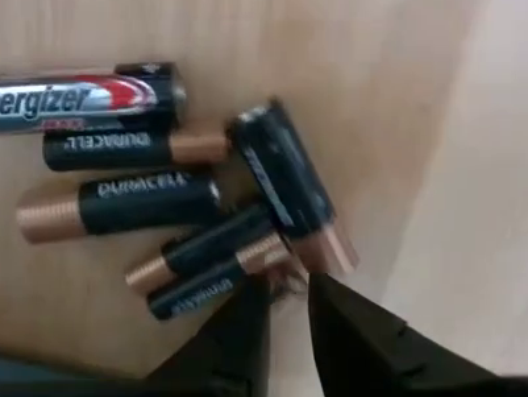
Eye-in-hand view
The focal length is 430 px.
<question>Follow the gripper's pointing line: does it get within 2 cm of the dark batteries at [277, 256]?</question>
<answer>Yes</answer>
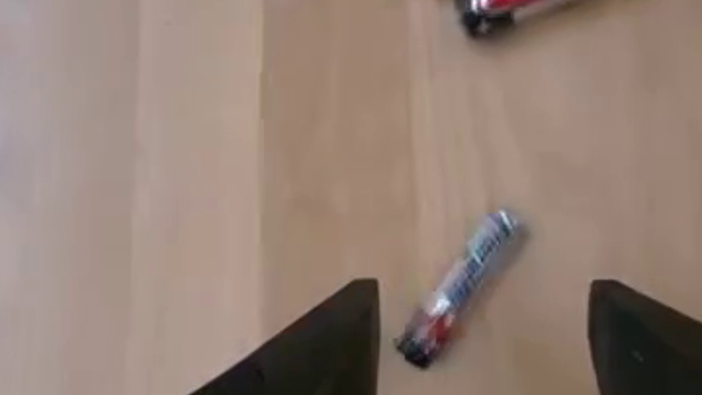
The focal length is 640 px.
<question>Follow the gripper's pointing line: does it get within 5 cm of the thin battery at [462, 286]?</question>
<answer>Yes</answer>
